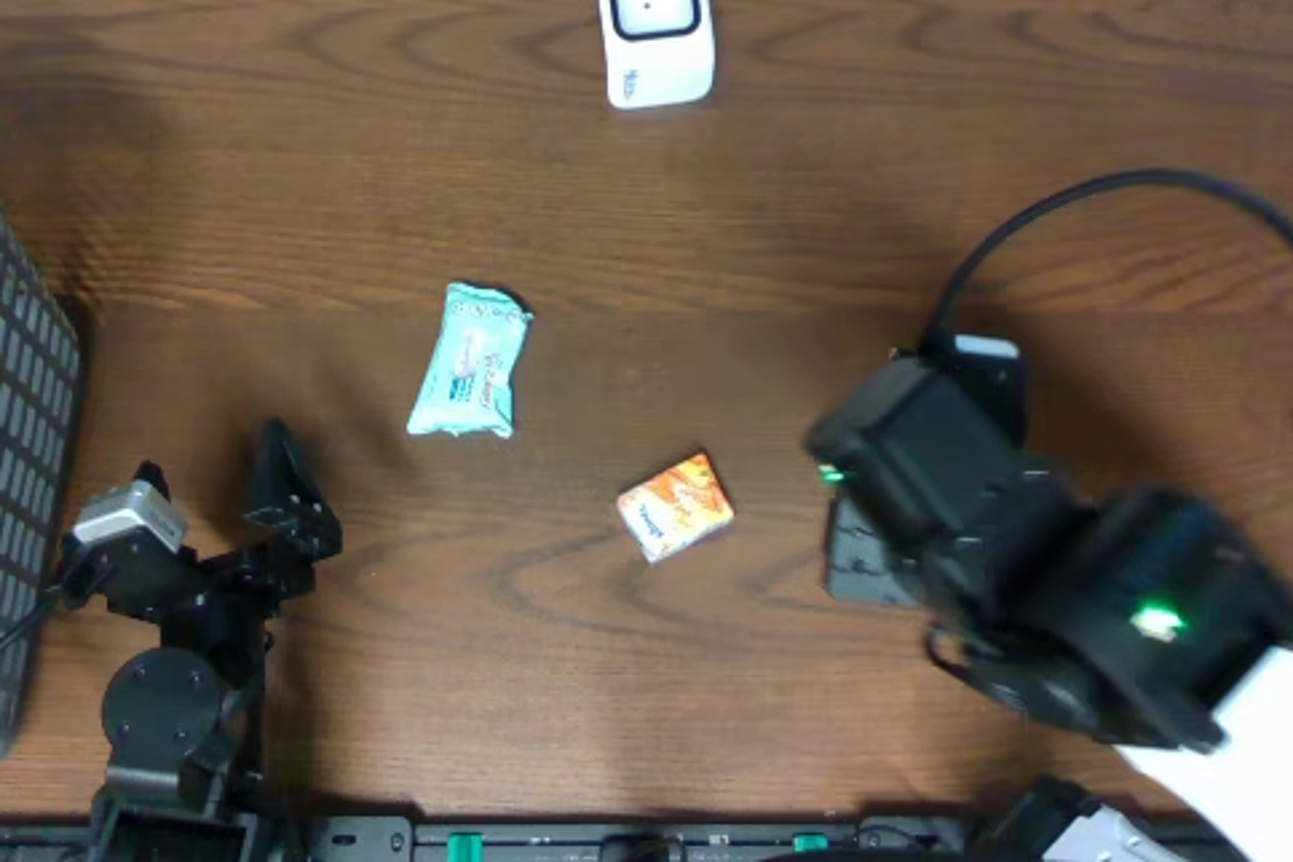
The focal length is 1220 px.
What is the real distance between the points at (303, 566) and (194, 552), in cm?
6.2
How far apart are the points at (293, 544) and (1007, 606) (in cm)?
42.0
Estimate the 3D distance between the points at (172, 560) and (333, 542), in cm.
8.9
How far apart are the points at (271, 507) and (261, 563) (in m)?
0.031
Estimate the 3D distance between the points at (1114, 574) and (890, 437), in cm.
8.7
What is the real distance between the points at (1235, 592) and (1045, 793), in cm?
36.1
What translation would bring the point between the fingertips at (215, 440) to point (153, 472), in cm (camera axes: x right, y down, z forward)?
-4.1, 2.0, 1.1
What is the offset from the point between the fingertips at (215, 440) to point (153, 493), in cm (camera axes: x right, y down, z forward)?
-4.1, 3.4, 0.9
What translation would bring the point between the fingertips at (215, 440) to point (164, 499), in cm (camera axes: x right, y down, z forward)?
-3.6, 3.7, 1.4
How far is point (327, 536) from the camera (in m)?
0.709
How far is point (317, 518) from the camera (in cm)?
72.0
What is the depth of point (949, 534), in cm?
45.1
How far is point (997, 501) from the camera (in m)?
0.451
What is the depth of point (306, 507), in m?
0.726
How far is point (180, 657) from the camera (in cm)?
59.3
